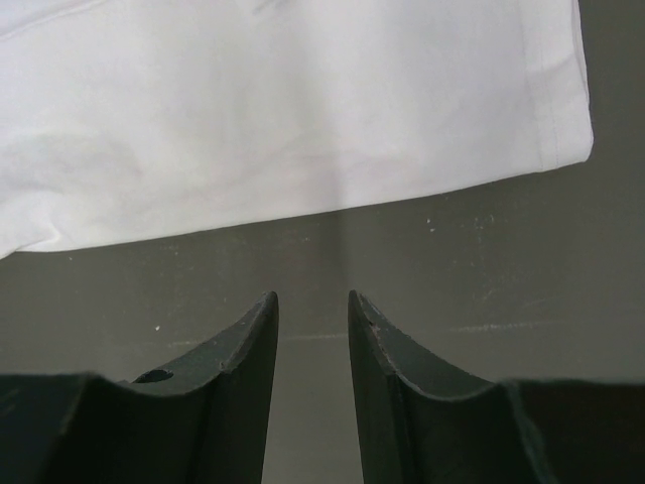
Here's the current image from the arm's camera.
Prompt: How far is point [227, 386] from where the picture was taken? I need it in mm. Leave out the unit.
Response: 68

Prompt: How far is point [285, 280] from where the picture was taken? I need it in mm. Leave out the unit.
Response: 221

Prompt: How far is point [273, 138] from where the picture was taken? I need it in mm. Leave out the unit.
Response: 204

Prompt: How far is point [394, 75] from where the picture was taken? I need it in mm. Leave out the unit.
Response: 191

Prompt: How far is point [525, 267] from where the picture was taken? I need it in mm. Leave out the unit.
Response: 204

